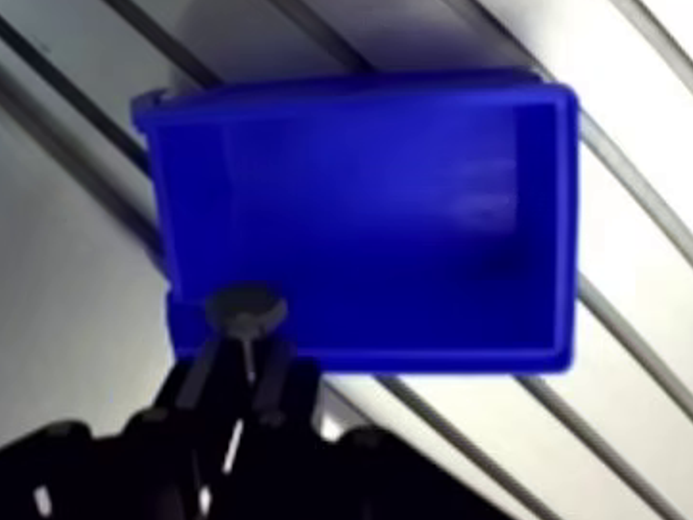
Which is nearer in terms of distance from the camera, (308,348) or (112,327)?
(308,348)

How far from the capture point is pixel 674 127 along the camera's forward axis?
28.7 centimetres

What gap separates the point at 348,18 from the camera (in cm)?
29.5

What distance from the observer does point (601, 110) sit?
0.952 feet

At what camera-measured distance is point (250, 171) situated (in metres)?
0.324

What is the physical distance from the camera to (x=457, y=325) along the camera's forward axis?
0.281 meters

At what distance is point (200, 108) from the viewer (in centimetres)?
24.6

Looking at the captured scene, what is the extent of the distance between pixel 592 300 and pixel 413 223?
9.2 centimetres

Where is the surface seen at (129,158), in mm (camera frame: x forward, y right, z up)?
(337, -103, 49)

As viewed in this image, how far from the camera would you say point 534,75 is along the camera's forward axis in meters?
0.274

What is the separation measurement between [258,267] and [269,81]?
86mm

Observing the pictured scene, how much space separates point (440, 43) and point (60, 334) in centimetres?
24.0

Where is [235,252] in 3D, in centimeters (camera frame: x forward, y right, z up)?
(33.5, -5.1, 0.4)

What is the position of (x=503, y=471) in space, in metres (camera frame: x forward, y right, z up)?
(0.377, 0.084, -0.113)

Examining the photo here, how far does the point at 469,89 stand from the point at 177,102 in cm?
10.8

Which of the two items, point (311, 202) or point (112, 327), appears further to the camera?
point (112, 327)

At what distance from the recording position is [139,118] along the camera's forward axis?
0.829 feet

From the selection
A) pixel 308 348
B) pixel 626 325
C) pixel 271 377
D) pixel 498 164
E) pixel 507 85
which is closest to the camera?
pixel 271 377

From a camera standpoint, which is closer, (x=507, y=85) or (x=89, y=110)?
(x=507, y=85)

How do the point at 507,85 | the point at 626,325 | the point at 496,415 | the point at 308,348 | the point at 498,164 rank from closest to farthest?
the point at 507,85 → the point at 308,348 → the point at 498,164 → the point at 626,325 → the point at 496,415

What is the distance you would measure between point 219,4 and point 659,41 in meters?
0.187

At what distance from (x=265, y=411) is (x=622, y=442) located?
26.9 centimetres

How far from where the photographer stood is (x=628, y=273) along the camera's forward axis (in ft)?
1.033
